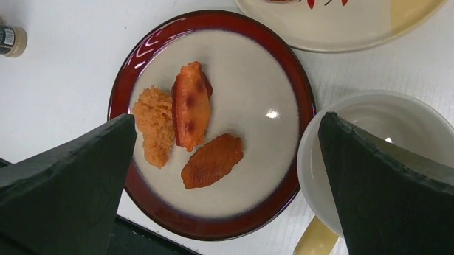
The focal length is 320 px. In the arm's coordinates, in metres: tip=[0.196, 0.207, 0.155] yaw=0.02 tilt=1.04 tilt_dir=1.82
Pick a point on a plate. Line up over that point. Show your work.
Plate: at (263, 101)
Going straight down, the gripper lands at: (285, 119)
Gap right in the image ≈ -0.020 m
Gap up in the image ≈ 0.016 m
Image right, in the arm's axes = (cos(yaw), sin(yaw)) = (cos(0.02), sin(0.02)) = (1.000, 0.020)
Image up, in the arm's axes = (-sin(yaw), cos(yaw)) = (-0.020, 1.000)
Move = gap right · image right + gap up · image up = -0.020 · (1.000, 0.020) + 0.016 · (-0.020, 1.000) = (-0.020, 0.016) m
Target = tip + move = (0.196, 0.207) + (-0.020, 0.016) = (0.176, 0.223) m
Distance to move = √((-0.020)² + 0.016²) = 0.026 m
Lined up to begin with (within 0.02 m)? 0.026 ≥ 0.02, so no
